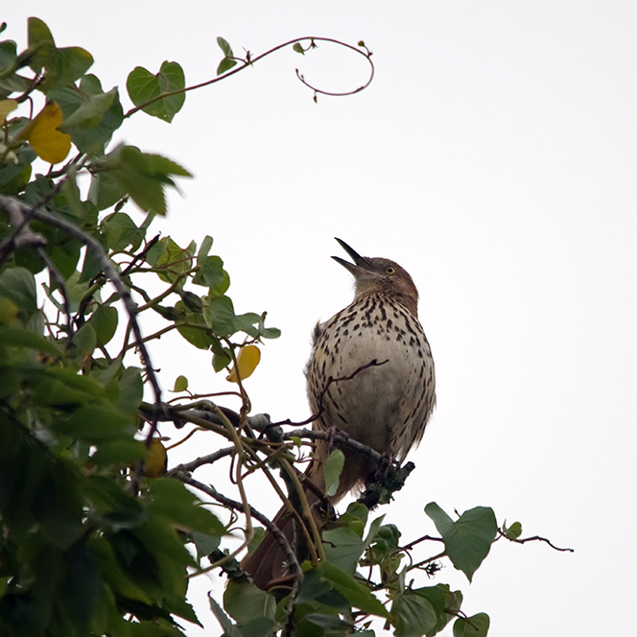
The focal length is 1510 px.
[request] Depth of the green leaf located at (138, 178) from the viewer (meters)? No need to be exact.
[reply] 0.88m
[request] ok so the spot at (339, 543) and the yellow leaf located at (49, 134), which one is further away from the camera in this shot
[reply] The spot at (339, 543)
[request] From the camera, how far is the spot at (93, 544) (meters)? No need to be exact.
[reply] 0.86m
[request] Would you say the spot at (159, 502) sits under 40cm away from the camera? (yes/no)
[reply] No
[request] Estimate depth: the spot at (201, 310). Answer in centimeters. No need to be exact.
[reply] 115cm
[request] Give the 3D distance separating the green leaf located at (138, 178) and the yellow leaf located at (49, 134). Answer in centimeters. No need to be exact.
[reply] 7cm
